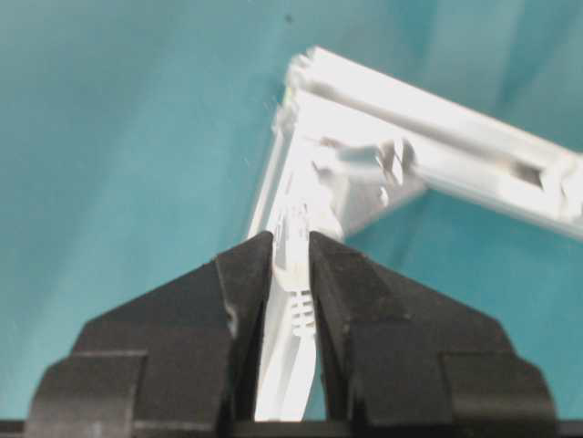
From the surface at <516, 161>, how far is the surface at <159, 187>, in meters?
I'd say 0.146 meters.
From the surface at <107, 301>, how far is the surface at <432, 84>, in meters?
I'd say 0.163 meters.
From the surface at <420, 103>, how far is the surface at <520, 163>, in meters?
I'd say 0.054 meters.
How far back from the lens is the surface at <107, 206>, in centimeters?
Estimated at 22.0 centimeters.
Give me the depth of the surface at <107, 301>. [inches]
It's roughly 8.8 inches from the lens.
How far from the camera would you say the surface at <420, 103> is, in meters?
That's 0.230 meters.
